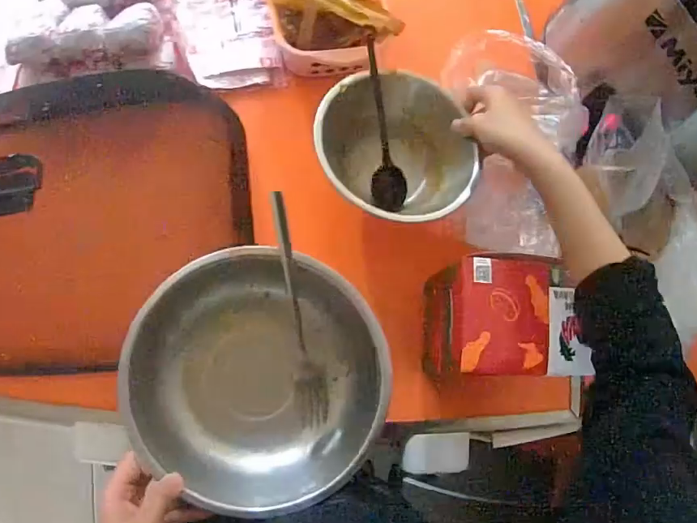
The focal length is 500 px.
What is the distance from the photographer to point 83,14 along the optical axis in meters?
0.481

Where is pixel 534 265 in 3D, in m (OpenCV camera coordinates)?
(0.187, 0.004, 0.476)

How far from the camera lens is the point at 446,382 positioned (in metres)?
0.524

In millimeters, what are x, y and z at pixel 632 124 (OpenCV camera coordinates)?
(325, -151, 481)

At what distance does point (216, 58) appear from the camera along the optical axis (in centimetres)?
57.8

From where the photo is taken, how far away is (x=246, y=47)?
23.19 inches

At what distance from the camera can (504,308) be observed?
1.504 feet

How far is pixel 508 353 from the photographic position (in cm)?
45.1

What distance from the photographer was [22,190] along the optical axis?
0.384m

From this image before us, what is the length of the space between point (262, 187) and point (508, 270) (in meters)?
0.299

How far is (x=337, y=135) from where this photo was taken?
20.38 inches

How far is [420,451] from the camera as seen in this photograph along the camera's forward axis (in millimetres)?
530

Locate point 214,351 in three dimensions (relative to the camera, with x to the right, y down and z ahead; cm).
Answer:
(-11.0, 7.5, 40.0)
